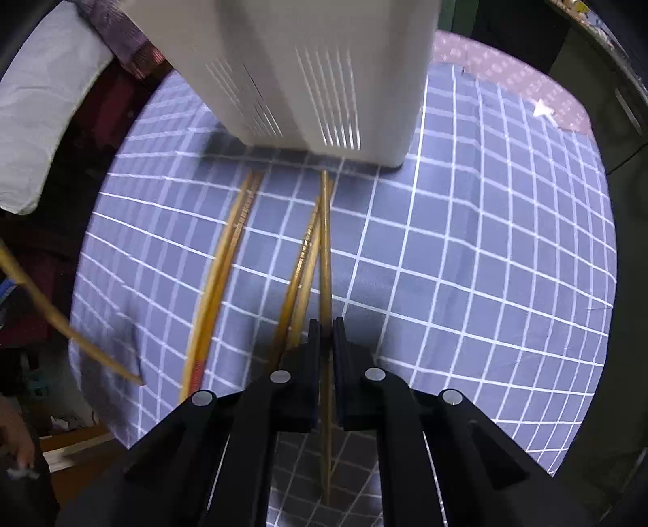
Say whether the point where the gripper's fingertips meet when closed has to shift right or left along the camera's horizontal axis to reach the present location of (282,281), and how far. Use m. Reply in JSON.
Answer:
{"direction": "left", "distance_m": 0.026}

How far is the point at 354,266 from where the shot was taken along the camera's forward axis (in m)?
0.15

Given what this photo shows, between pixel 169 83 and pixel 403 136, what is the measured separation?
35.7 centimetres

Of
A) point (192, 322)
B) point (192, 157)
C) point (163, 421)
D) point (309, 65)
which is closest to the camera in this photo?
point (163, 421)

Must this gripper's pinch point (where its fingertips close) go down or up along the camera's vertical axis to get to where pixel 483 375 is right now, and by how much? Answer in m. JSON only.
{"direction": "down", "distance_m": 0.034}

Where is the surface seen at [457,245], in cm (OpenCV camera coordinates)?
(8.7, -1.4, 14.4)

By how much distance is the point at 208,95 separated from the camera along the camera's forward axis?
0.12 metres

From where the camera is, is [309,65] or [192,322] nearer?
[309,65]

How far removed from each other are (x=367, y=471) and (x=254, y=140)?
259mm

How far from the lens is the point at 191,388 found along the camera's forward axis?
0.16 meters

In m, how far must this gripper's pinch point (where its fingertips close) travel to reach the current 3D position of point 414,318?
0.06

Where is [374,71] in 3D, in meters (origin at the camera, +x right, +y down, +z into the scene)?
(0.021, -0.081, 0.077)

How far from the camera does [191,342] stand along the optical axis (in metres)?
0.16

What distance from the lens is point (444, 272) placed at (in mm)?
143

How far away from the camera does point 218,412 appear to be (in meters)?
0.06

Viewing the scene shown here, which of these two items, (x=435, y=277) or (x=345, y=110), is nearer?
(x=345, y=110)

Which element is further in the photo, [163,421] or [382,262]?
[382,262]

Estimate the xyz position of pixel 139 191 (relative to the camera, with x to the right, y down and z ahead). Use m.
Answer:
(-0.194, -0.081, 0.203)

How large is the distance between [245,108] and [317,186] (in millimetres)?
73

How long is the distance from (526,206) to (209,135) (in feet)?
0.92

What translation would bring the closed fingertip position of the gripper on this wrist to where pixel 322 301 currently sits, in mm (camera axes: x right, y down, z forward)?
(-1, -16, 20)

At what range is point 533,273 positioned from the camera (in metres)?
0.13

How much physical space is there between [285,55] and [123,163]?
281 mm

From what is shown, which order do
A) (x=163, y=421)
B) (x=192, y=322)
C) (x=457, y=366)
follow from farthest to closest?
(x=192, y=322) > (x=457, y=366) > (x=163, y=421)

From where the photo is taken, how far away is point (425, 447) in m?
0.05

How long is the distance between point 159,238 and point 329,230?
0.495 feet

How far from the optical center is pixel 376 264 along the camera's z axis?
5.97 inches
